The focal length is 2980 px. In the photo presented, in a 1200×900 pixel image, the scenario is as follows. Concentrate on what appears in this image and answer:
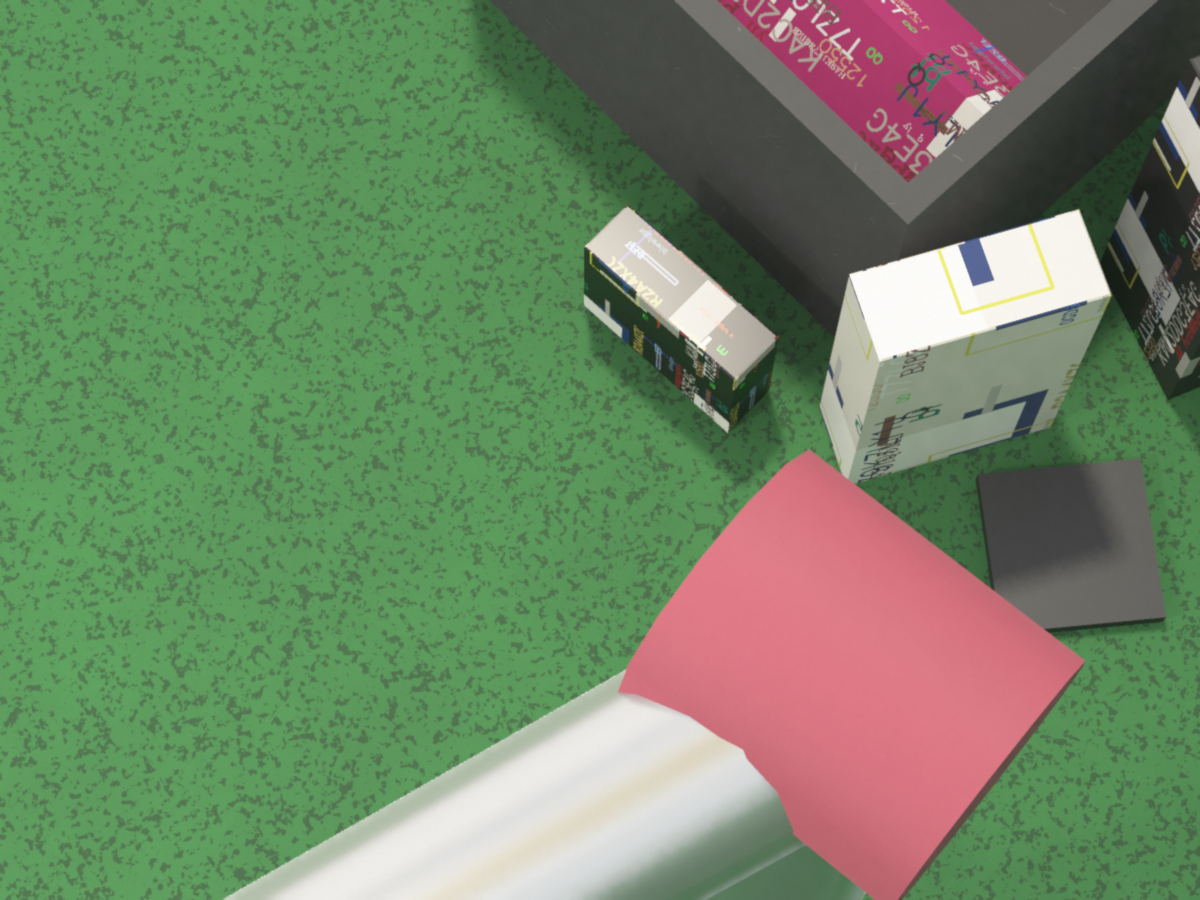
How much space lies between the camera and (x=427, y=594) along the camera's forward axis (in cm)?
127.6

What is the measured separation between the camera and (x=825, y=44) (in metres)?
1.265

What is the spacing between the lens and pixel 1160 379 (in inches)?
51.22

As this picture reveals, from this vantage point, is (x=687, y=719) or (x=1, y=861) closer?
(x=687, y=719)

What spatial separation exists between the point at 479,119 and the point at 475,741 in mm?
286

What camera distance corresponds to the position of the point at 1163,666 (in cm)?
126.7

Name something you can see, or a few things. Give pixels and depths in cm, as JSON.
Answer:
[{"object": "box", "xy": [678, 318], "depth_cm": 124.0}]

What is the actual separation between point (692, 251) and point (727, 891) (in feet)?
1.741

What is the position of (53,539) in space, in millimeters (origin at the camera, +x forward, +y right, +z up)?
(1283, -235, -38)

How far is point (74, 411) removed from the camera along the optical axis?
130.1 centimetres

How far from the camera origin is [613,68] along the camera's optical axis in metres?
1.292

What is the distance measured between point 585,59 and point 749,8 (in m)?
0.080

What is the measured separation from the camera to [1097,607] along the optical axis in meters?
1.266

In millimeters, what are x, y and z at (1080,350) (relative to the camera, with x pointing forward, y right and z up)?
(1203, 194, 40)

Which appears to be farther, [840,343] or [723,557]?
[840,343]

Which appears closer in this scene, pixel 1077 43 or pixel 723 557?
pixel 723 557

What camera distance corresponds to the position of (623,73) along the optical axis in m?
1.286

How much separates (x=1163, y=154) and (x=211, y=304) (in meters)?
0.420
